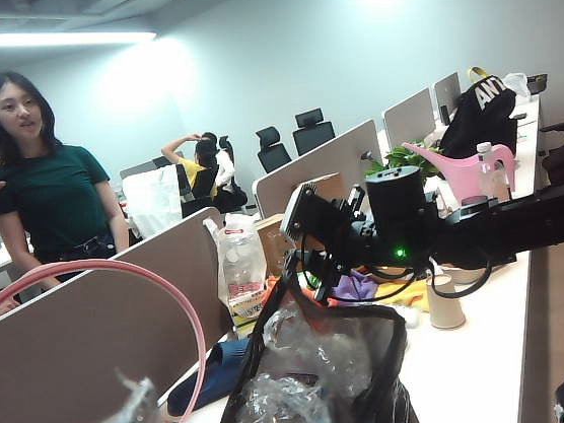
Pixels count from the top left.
Is pixel x=247, y=234 nearer to the camera than pixel x=130, y=1, or the other way round?
Pixel x=247, y=234.
Please tell me the depth of pixel x=184, y=371 as seen from the camera. A rough figure will do.
Approximately 1.1 m.
Which is farther from the spot the photo was taken from, pixel x=538, y=226 or pixel x=95, y=84?
Pixel x=95, y=84.
Guess how far pixel x=266, y=134 is from the lens. A rough figure will do.
Approximately 3.6 m.
Along the viewing direction, how far away is pixel x=542, y=410? A rough figure will do.
Approximately 1.6 m.
Pixel x=542, y=410 and pixel x=538, y=226: distance? A rough figure will do.
Approximately 1.5 m.
